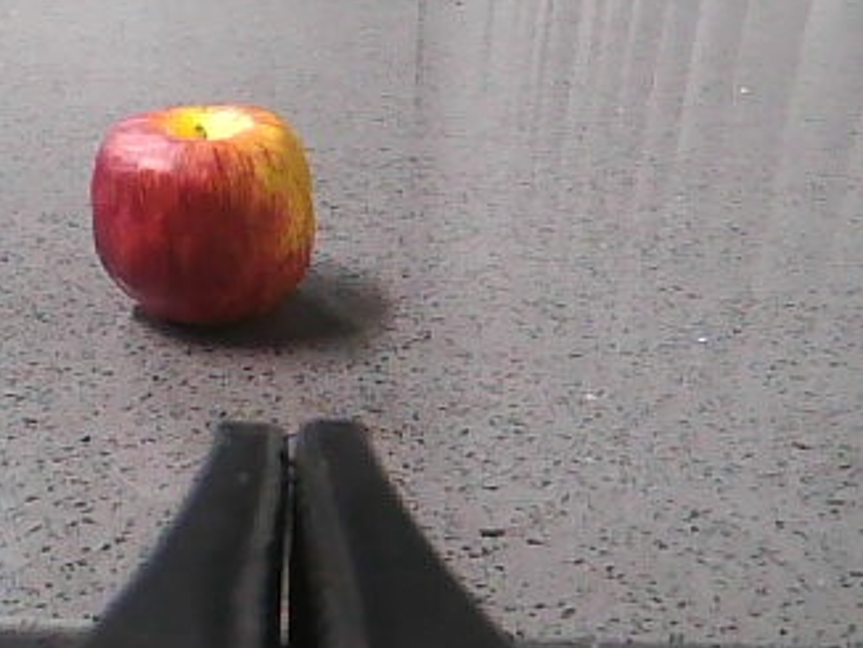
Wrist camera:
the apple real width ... 69 millimeters
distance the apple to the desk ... 205 millimeters
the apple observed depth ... 389 millimeters
